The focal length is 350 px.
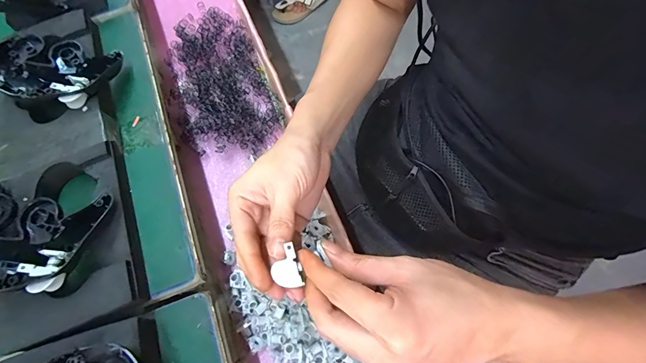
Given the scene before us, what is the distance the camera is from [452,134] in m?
0.386

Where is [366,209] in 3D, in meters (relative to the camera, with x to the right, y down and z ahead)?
(0.062, 0.041, 0.513)

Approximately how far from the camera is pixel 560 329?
239 millimetres

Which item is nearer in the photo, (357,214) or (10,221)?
(10,221)

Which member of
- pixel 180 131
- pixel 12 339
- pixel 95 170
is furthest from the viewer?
pixel 180 131

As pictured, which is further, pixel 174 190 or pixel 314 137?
pixel 174 190

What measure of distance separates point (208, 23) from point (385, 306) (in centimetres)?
54.6

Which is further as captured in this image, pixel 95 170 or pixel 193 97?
pixel 193 97

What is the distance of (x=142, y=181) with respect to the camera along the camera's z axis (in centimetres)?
37.2

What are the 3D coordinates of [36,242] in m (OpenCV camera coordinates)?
(-0.256, 0.054, 0.295)

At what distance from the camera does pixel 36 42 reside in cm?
38.9

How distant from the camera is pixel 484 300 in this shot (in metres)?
0.236

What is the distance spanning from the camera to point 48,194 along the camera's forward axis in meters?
0.362

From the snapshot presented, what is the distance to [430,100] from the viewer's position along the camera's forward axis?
40.6 cm

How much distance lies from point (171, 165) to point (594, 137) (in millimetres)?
374

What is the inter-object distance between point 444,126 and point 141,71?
391 mm

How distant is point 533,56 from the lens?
0.231m

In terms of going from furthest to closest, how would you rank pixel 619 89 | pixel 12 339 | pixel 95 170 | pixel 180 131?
pixel 180 131
pixel 95 170
pixel 12 339
pixel 619 89

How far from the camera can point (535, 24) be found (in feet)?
0.718

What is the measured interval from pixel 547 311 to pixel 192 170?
1.371ft

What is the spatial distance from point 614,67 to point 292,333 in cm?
33.4

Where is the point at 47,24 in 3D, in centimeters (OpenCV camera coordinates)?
(-36.4, -20.8, 43.0)

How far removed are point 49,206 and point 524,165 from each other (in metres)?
0.434
